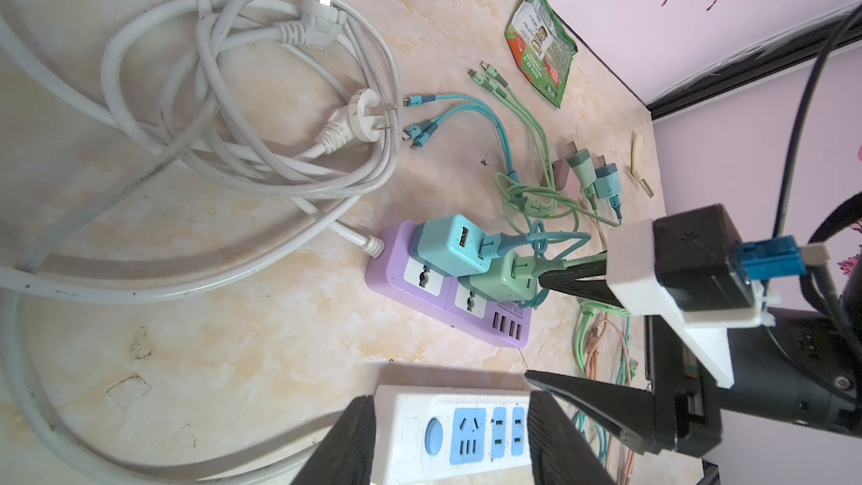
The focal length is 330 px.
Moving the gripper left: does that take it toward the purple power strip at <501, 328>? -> no
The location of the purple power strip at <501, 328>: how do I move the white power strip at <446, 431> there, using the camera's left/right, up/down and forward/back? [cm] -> 4.8 cm to the right / 5.2 cm up / 5.4 cm forward
